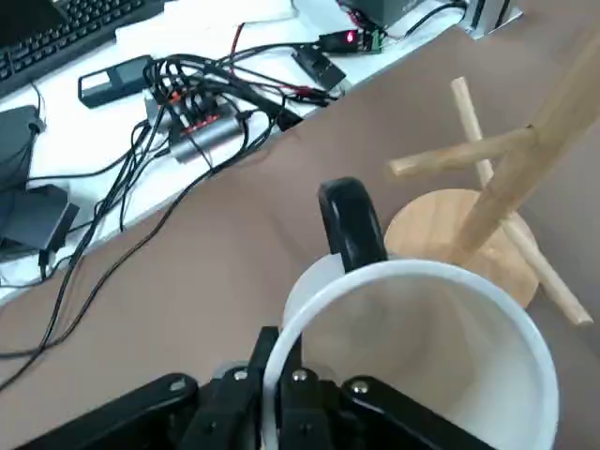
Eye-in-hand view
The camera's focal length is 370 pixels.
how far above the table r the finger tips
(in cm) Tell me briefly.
I'd estimate 22.3 cm.
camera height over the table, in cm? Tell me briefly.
The camera is at 38.3 cm.
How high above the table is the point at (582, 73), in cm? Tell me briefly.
Its height is 26.0 cm.
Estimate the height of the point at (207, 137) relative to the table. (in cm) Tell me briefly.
Its height is 1.8 cm.
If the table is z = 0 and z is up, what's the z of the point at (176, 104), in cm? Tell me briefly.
It's 4.6 cm up.
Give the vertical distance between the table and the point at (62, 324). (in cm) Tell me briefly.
Its height is 0.0 cm.
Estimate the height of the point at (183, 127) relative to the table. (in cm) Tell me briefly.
Its height is 2.8 cm.
